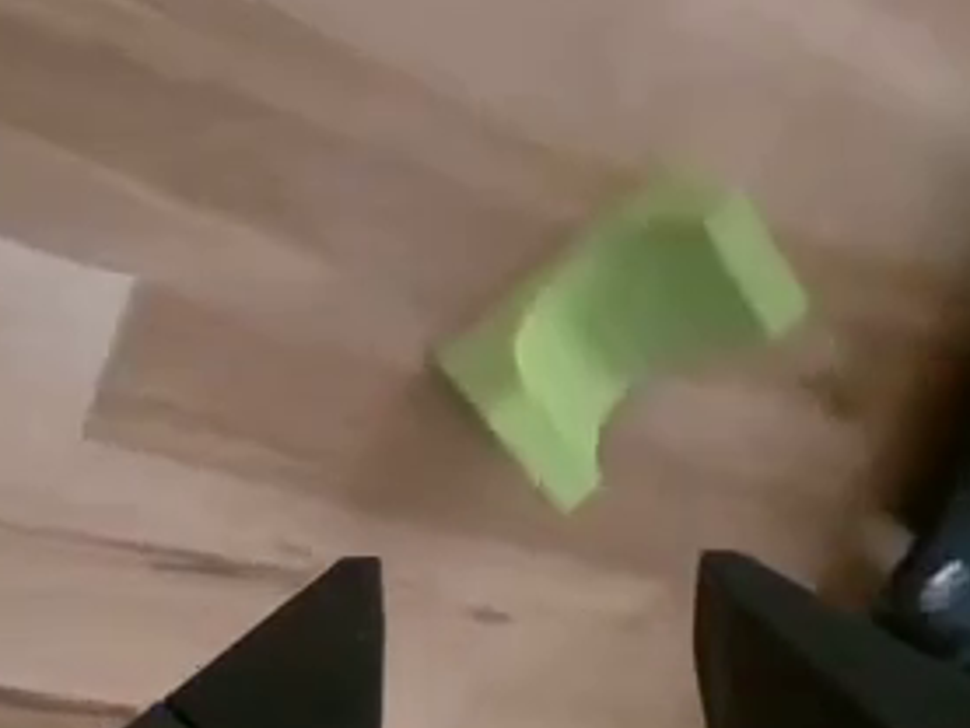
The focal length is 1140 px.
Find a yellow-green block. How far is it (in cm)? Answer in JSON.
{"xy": [625, 327], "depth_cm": 22.1}
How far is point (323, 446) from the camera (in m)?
0.224
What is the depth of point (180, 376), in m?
0.210
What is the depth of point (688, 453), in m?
0.252
